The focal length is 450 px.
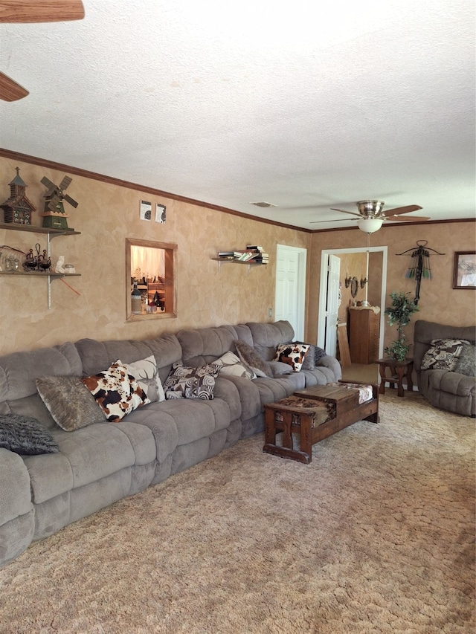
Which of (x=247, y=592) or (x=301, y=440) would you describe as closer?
(x=247, y=592)

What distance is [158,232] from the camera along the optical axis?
14.9ft

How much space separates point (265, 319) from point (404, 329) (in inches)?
77.9

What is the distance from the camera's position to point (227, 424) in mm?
3748

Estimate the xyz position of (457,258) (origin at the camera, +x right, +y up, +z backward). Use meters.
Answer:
(2.92, 0.78, -5.93)

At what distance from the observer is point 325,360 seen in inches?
223

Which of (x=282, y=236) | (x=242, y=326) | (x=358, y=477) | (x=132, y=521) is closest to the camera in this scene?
(x=132, y=521)

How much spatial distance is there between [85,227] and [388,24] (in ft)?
9.50

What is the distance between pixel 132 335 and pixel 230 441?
4.53 ft

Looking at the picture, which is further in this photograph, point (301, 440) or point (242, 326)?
point (242, 326)

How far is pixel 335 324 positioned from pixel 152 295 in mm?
3602

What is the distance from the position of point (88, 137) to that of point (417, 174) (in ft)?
8.46

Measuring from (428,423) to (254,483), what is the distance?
240cm

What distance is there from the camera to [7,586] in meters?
2.11

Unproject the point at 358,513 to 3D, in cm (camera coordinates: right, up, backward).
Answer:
(76, -125, -283)

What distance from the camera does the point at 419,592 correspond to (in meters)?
2.12

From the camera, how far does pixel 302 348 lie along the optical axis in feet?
17.9

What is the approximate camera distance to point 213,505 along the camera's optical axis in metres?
2.91

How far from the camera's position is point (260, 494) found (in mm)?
3068

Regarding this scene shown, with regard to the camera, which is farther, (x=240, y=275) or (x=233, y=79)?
(x=240, y=275)

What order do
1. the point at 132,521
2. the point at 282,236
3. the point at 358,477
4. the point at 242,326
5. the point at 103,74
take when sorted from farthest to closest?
the point at 282,236 → the point at 242,326 → the point at 358,477 → the point at 132,521 → the point at 103,74

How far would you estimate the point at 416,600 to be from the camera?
2.06 metres

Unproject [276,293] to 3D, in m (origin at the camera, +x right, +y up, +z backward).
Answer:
(0.56, 0.34, -6.55)
